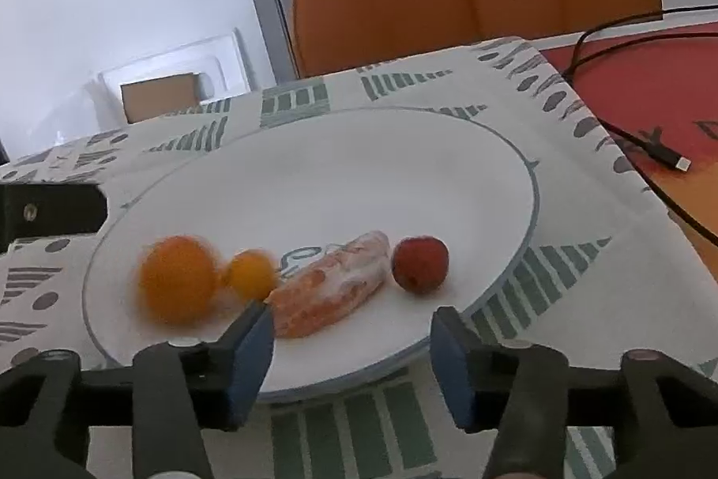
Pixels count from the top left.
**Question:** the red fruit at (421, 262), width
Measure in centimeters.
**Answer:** about 2.2 cm

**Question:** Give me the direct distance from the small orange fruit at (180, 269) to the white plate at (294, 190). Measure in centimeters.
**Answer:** about 9.8 cm

